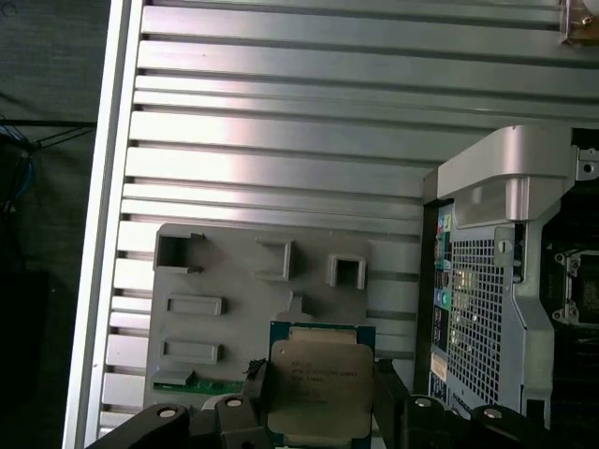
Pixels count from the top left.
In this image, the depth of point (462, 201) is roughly 12.3in.
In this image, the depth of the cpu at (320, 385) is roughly 6.0in.
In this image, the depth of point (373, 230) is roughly 15.1in.
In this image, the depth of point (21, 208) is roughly 49.3in.
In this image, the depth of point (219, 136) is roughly 15.6in.
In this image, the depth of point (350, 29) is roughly 15.7in.
